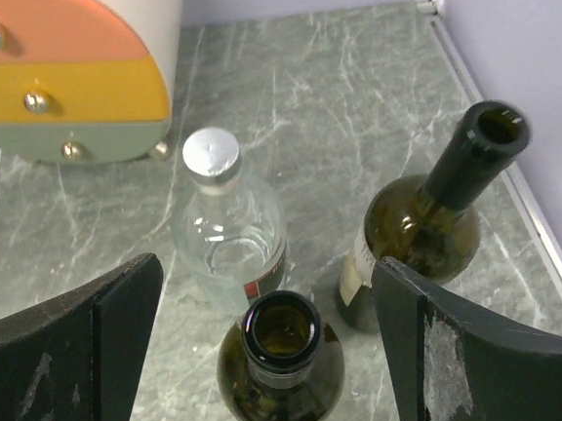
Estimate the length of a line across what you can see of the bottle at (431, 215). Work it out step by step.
True size ≈ 6.6 cm
Edges: (398, 179), (471, 259)
Apparent size = √((471 - 398)² + (259 - 179)²) = 108 px
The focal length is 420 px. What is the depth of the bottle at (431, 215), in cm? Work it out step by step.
Distance from the camera = focal length × true size / apparent size = 420 × 6.6 / 108 = 25.7 cm
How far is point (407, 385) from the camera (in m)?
0.109
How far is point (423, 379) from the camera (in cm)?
9.6
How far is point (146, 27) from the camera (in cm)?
35.7
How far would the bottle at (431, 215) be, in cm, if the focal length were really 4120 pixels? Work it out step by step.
Distance from the camera = focal length × true size / apparent size = 4120 × 6.6 / 108 = 251.8 cm
